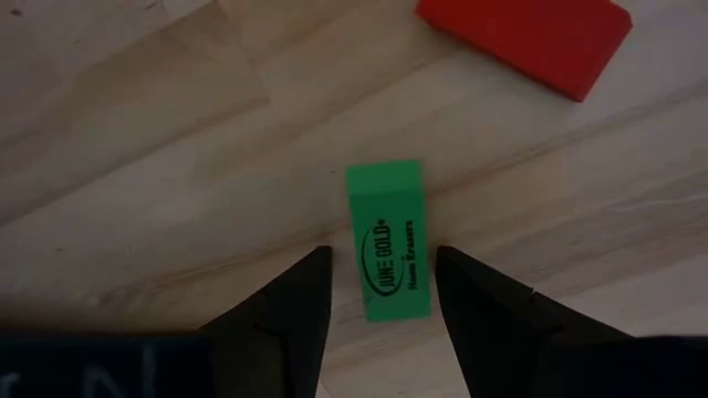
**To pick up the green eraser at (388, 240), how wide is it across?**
0.8 in

